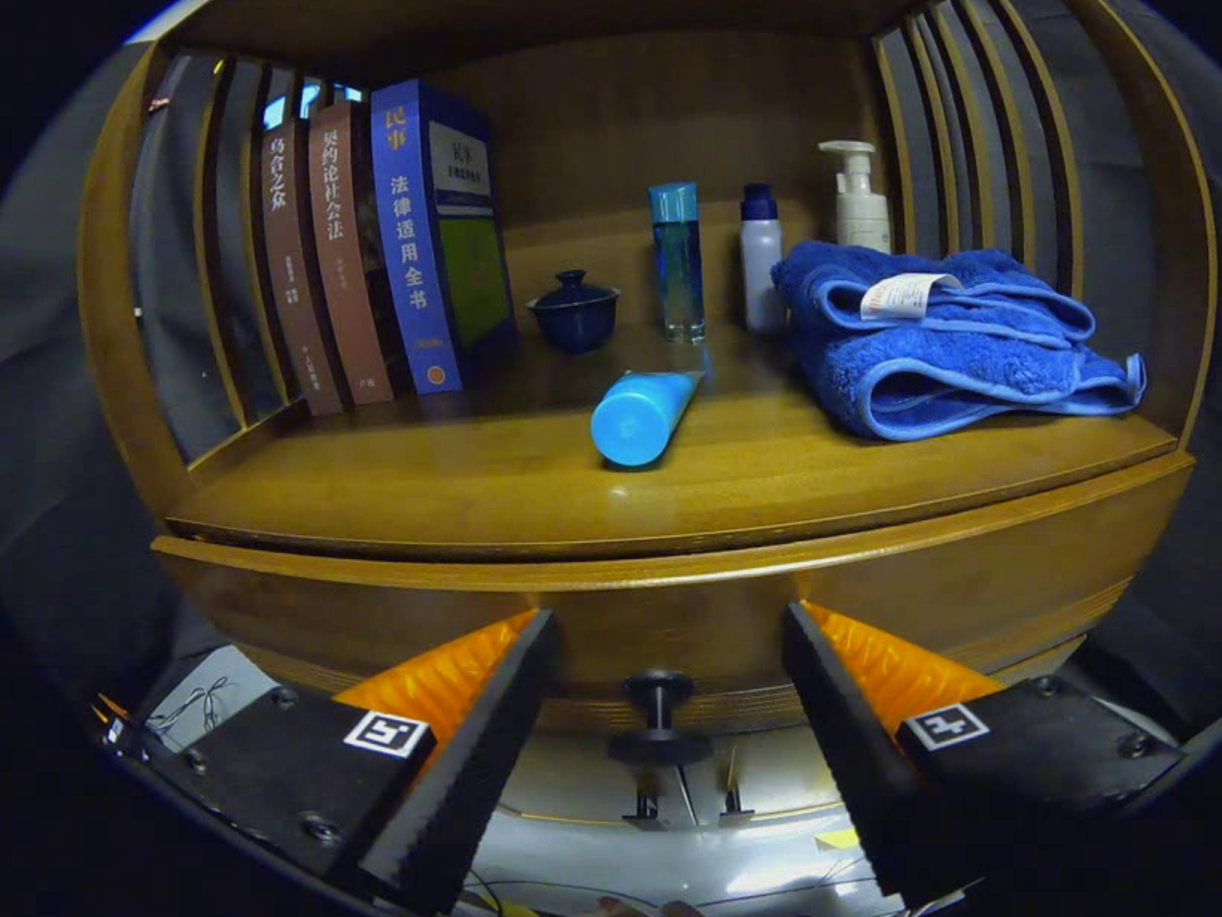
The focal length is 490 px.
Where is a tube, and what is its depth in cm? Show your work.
Position in the image: (641, 415)
Edges: (605, 393), (677, 429)
Size in pixels = sqrt((677 - 605)^2 + (429 - 393)^2) = 80 px
True size ≈ 3.2 cm
Distance = focal length * true size / size in pixels = 490 * 3.2 / 80 = 19.6 cm
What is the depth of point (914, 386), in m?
0.18
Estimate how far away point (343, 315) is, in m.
0.28
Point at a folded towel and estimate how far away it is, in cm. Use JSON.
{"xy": [939, 343], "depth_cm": 17.6}
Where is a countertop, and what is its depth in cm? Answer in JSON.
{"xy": [477, 477], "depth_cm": 19.2}
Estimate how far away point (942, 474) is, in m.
0.16
